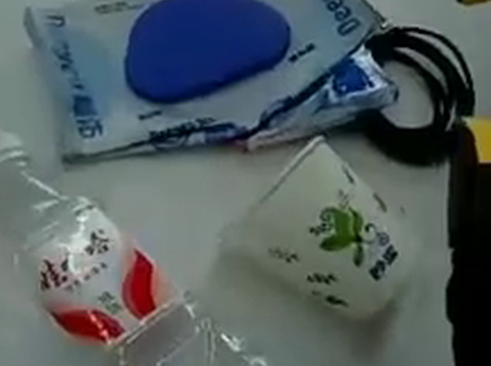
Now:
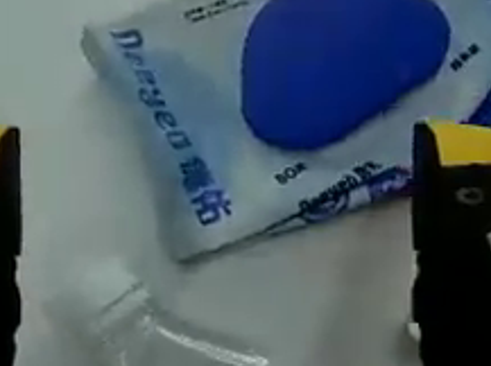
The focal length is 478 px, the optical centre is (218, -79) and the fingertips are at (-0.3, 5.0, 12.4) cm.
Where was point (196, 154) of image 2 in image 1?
[87, 94]
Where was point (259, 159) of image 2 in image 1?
[130, 104]
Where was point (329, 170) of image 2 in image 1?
[177, 117]
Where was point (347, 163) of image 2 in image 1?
[191, 115]
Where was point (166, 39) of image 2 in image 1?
[80, 23]
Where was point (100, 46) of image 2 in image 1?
[35, 22]
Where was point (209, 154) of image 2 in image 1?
[96, 96]
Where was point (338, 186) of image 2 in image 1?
[180, 127]
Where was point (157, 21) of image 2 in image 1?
[76, 11]
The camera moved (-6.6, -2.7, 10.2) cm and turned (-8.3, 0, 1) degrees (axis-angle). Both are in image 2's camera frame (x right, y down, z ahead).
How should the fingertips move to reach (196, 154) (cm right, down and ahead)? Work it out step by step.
Same point in image 1: (87, 94)
Lens distortion: noticeable, but triangulation still works here
Corrected for the turn = (87, 94) rotated by (8.3, 0, -1) degrees = (95, 21)
Disparity in y = 21 - 154 = -133 px
Pixels from centre = 21 - (-79) = 100 px
Depth = (focal length * move down - pixels from centre * move ahead) / disparity = (478 * (-2.7) - 100 * 10.2) / (-133) = (-1290.6 - 1020) / (-133) = -2310.6 / (-133) = 17.4 cm
Right of the camera ≈ -0.9 cm
Down from the camera ≈ 9.3 cm
From the fingertips = (right, down, depth) - fingertips = (-0.9, 9.3, 17.4) - (-0.3, 5.0, 12.4) = (-0.6, 4.3, 5.0) cm
If I closed now, would that point be between the fingertips? no
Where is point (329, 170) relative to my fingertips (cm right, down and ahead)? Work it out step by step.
Same point in image 1: (177, 117)
Lens distortion: too large to triangulate
Depth ≈ 17.3 cm
Right of the camera ≈ 4.5 cm
Down from the camera ≈ 10.2 cm
From the fingertips = (right, down, depth) - fingertips = (4.5, 10.2, 17.3) - (-0.3, 5.0, 12.4) = (4.8, 5.2, 4.9) cm
If I closed now, would that point be between the fingertips? no
